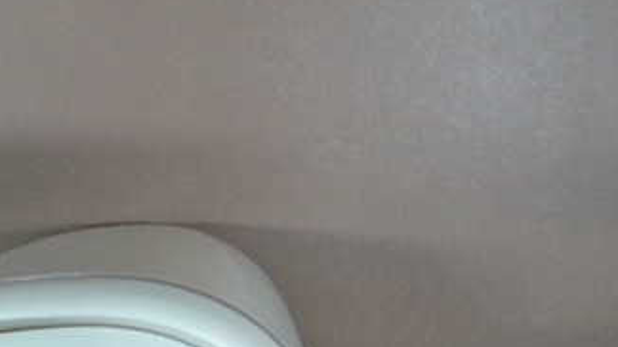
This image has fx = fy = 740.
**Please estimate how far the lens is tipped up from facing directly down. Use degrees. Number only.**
7

